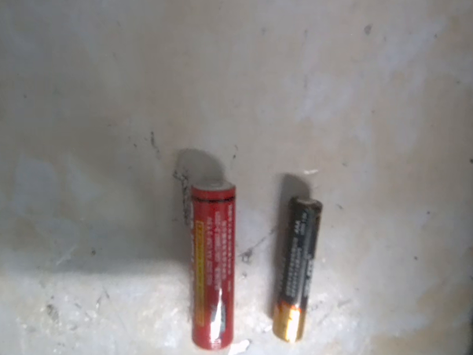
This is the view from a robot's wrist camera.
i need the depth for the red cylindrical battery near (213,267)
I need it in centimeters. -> Measured from the camera, the red cylindrical battery near (213,267) is 11.3 cm away.
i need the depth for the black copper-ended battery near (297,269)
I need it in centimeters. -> Measured from the camera, the black copper-ended battery near (297,269) is 11.9 cm away.
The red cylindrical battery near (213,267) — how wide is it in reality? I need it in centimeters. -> The width across the red cylindrical battery near (213,267) works out to 1.3 cm.
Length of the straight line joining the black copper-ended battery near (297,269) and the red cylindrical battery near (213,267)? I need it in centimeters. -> The distance separating the black copper-ended battery near (297,269) and the red cylindrical battery near (213,267) is roughly 2.6 cm.
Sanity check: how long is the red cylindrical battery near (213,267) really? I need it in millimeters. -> Measured along its longest side, the red cylindrical battery near (213,267) is about 47 mm.
